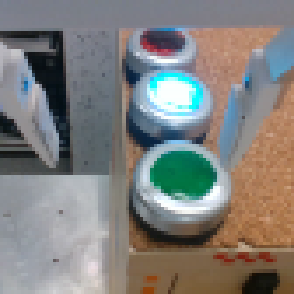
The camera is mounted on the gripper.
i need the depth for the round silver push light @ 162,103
28.7 cm.
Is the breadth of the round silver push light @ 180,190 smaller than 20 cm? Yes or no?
Yes.
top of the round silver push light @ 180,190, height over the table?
49.6 cm.
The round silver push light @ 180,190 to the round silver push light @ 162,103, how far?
8.0 cm.
